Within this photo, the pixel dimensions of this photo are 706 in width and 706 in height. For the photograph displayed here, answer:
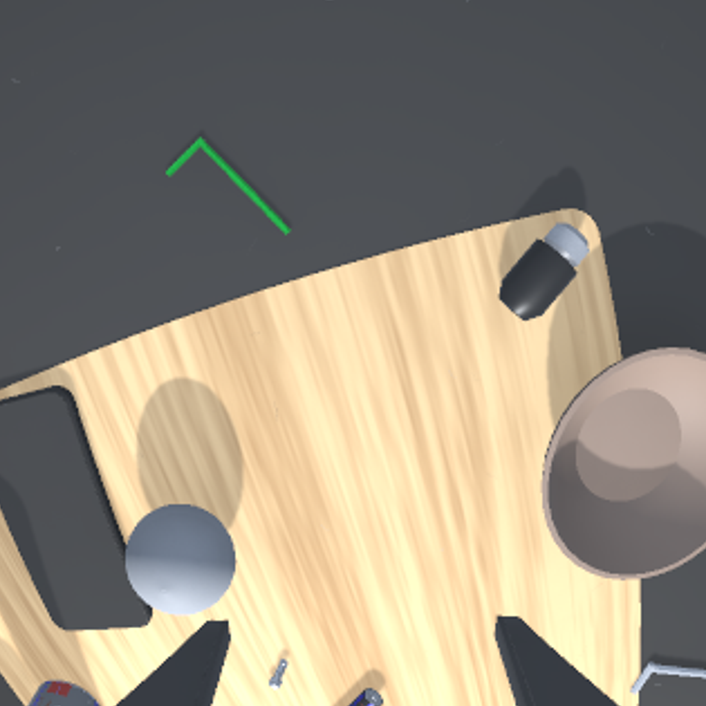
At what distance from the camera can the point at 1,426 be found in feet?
0.854

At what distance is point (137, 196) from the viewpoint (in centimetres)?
24.5

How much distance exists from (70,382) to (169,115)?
137 millimetres

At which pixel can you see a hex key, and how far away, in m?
[234, 175], 0.241 m

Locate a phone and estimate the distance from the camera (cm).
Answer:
[57,509], 27.0 cm

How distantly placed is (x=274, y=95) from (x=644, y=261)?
183 mm

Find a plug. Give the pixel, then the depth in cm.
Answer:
[543, 272], 22.8 cm

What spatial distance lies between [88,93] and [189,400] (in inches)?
6.19

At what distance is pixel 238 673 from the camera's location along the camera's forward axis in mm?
301

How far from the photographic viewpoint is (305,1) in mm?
226

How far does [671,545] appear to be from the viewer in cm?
25.0

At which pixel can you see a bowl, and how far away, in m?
(648, 462), 0.264 m

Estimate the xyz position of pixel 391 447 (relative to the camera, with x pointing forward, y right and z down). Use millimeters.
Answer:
(269, 18, 44)

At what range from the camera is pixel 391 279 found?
25.2 centimetres

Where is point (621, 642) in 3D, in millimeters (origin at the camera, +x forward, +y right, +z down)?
(294, 168, 171)

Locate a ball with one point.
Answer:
(180, 559)

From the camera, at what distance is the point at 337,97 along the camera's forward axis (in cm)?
23.6

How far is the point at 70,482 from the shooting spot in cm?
26.6
